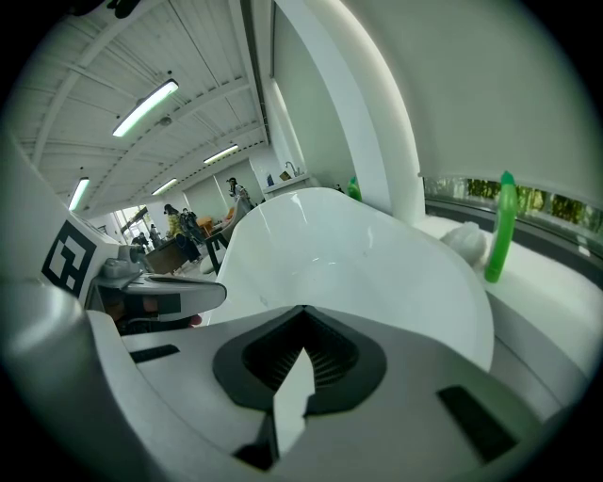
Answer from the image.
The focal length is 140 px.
- what's the real distance the tub at pixel <376, 274> to pixel <298, 268>
In cm, please. Number only.
= 58.9
- Let me know the depth of the tub at pixel <376, 274>. In cm, please. Number only.
= 53.2
- Between pixel <316, 185> and pixel <247, 249>, what's closest to the camera?
= pixel <247, 249>
- Camera-to-pixel <298, 268> range, in cm? Number only.
= 101.4
- From the camera's point of view, which is nearer: pixel <412, 265> or pixel <343, 226>?
= pixel <412, 265>
- From this vantage point, how far off is pixel <195, 312>, in cm? Number only.
= 11.8
- Say the depth of pixel <417, 228>. In cm, please. Number only.
= 49.1
- Kindly provide the distance between pixel <412, 265> and pixel <343, 226>. In cm, please. Number only.
= 48.0
